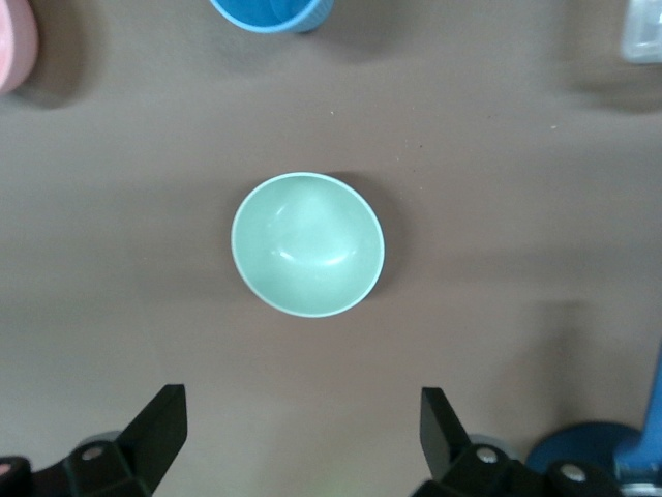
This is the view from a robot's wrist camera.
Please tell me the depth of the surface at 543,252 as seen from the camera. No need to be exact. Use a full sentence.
The camera sees the surface at 543,252 at a depth of 15 in.

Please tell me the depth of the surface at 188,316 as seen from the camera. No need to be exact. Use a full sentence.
The camera sees the surface at 188,316 at a depth of 18 in.

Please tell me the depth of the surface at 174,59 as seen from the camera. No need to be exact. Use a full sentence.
The camera sees the surface at 174,59 at a depth of 14 in.

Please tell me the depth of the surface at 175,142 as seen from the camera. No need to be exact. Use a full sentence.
The camera sees the surface at 175,142 at a depth of 15 in.

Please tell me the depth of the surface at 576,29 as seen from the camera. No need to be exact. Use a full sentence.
The camera sees the surface at 576,29 at a depth of 12 in.

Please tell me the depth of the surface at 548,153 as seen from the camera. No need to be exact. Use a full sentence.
The camera sees the surface at 548,153 at a depth of 14 in.

